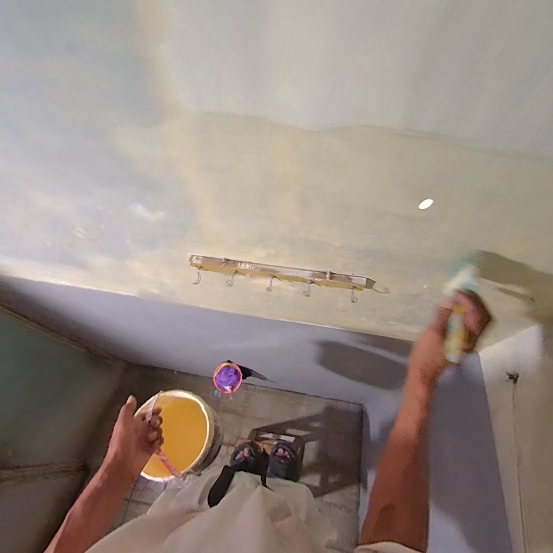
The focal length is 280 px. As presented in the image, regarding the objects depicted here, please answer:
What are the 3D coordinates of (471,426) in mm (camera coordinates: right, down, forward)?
(646, 495, 935)

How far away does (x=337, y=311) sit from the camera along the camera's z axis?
784mm

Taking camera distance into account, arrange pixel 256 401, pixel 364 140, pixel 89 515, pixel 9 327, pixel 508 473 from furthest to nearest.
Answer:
1. pixel 256 401
2. pixel 9 327
3. pixel 508 473
4. pixel 89 515
5. pixel 364 140

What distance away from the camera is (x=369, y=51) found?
0.907 ft

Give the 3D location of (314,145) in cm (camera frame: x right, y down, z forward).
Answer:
(4.8, -16.4, 35.3)

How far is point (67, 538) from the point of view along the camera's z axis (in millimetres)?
367

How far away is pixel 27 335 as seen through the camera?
137.4cm

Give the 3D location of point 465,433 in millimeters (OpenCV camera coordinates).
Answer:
(639, 529, 956)

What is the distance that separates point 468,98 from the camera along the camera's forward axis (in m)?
0.292

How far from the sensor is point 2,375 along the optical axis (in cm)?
133.5

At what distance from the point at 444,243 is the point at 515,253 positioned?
12.2 centimetres

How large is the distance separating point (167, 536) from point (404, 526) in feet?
0.953

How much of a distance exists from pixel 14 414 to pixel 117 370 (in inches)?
19.70

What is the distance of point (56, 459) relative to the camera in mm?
1557

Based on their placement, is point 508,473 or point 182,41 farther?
point 508,473

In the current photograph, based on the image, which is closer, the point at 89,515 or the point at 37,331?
the point at 89,515

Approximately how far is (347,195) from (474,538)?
1.103m

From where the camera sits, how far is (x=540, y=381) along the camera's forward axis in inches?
24.32

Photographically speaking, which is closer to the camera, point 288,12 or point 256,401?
point 288,12

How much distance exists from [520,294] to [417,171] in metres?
0.398

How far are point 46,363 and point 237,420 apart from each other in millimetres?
1183

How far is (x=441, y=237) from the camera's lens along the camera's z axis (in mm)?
466

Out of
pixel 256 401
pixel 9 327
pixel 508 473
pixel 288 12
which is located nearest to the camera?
pixel 288 12
